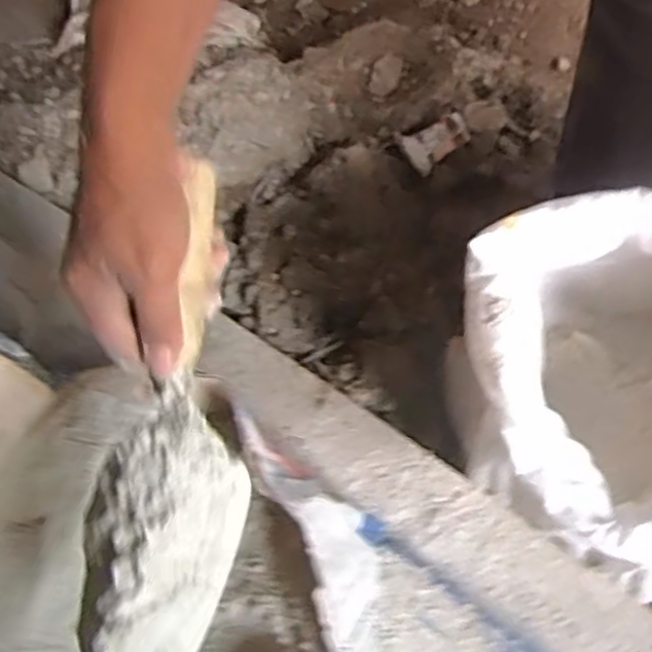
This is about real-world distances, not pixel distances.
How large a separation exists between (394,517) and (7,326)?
0.391m

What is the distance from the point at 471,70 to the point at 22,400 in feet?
2.322

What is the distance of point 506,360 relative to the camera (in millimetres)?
494

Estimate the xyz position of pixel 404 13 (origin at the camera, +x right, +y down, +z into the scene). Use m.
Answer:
(0.122, -0.476, 1.110)

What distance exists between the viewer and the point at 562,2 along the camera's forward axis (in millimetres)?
1081

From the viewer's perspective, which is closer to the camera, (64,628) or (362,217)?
(64,628)

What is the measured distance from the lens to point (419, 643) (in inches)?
20.62

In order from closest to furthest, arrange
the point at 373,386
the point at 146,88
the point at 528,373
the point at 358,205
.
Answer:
the point at 146,88, the point at 528,373, the point at 373,386, the point at 358,205

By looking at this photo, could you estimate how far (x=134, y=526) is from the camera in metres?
0.359

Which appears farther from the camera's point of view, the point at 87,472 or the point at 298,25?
the point at 298,25

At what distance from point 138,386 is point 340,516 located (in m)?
0.177

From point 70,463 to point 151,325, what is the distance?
244 millimetres

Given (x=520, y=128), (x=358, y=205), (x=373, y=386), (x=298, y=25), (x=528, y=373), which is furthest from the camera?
(x=298, y=25)

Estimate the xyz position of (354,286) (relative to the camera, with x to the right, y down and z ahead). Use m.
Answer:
(0.035, -0.047, 0.865)

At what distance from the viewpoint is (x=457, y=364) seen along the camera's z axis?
2.673 feet

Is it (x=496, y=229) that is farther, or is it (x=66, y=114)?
(x=66, y=114)

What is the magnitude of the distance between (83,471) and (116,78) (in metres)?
0.330

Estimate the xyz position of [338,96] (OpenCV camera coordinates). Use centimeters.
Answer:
(1.8, -29.9, 95.4)

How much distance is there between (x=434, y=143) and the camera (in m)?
0.914

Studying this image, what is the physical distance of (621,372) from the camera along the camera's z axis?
65.0 cm

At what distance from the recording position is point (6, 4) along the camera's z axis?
1215 mm

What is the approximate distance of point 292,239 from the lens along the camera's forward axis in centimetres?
86.6

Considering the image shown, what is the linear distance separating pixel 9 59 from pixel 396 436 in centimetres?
82.5
